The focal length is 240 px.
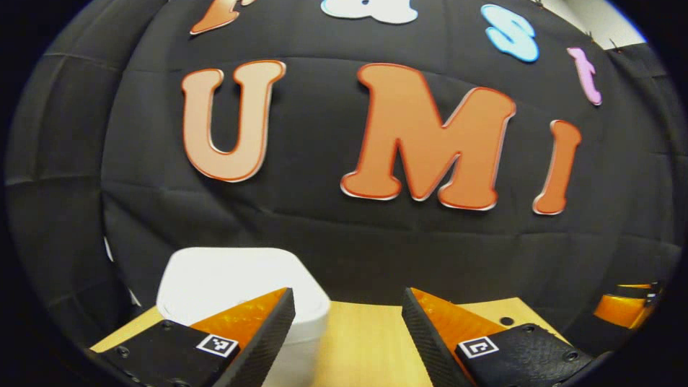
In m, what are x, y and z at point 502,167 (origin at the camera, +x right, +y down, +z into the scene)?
(0.370, -0.066, 0.445)

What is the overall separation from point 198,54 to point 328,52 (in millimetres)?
396

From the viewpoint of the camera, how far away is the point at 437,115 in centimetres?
42.7

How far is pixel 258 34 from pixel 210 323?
65.2 centimetres

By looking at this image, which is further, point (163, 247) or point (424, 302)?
point (163, 247)

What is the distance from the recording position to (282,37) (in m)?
0.424

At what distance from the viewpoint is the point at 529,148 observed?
43.2 cm

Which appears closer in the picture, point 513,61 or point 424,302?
point 424,302

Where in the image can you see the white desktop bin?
[226,282]

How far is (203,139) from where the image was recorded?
0.484 metres

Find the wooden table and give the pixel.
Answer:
[359,361]

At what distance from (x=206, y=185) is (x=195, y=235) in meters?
0.182

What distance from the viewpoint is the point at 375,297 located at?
0.567 meters

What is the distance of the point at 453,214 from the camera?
18.73 inches

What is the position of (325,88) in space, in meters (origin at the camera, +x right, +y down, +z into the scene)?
(-0.040, -0.251, 0.441)

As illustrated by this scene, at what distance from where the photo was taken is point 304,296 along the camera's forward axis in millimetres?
261

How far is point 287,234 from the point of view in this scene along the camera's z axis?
1.700 feet

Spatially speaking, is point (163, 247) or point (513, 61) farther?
point (163, 247)

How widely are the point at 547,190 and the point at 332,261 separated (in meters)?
0.601
